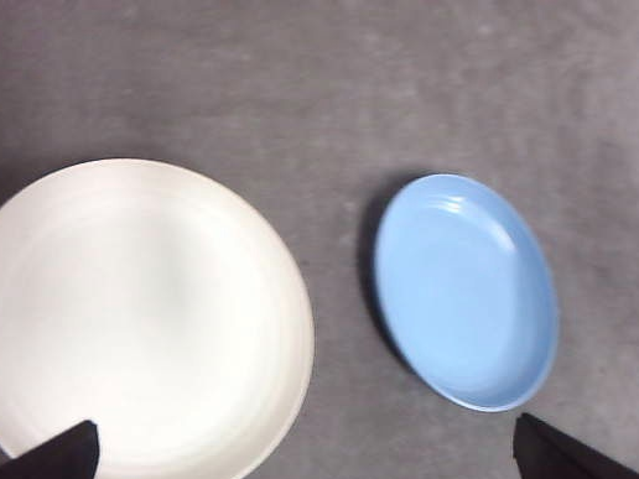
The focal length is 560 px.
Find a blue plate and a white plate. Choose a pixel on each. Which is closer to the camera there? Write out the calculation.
Blue plate: at (466, 291), depth ≈ 48.8 cm
White plate: at (130, 300), depth ≈ 34.5 cm
Compare the depths: 34.5 < 48.8
Closer to the camera: white plate
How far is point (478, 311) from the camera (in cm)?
49.1
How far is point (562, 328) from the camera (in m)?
0.557
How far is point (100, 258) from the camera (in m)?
0.342
